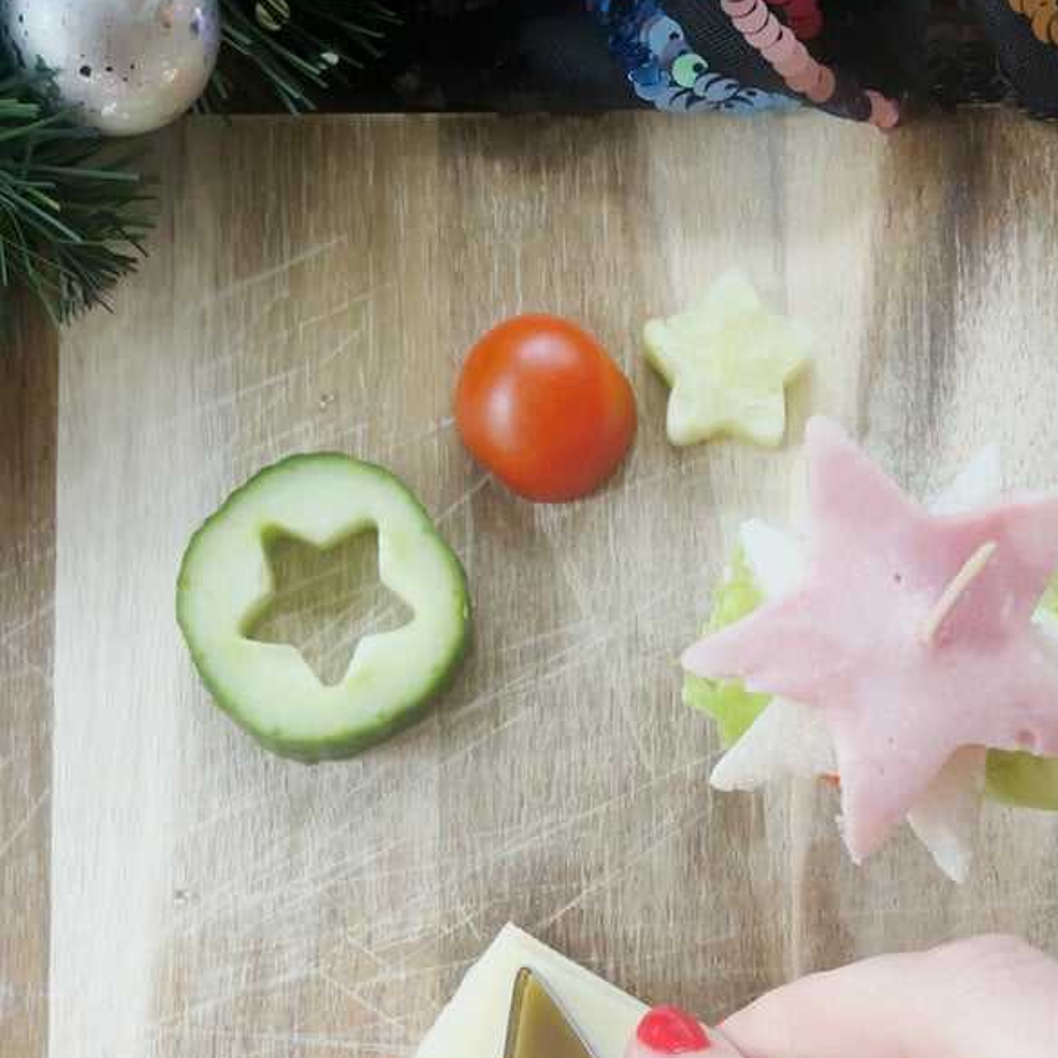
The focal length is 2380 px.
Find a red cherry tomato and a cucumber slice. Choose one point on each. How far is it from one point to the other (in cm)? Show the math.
Red cherry tomato: pixel (544, 408), depth ~ 37.6 cm
Cucumber slice: pixel (281, 667), depth ~ 38.0 cm
Difference in the image plane ~ 5.9 cm
Depth difference = 38.0 - 37.6 = 0.4 cm
Total distance = sqrt(difference in the image plane**2 + depth difference**2) = sqrt(5.9**2 + 0.4**2) = 5.9 cm
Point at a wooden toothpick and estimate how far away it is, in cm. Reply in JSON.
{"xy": [955, 591], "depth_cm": 32.2}
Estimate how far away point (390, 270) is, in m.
0.395
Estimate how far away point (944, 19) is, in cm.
37.7
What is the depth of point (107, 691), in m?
0.390
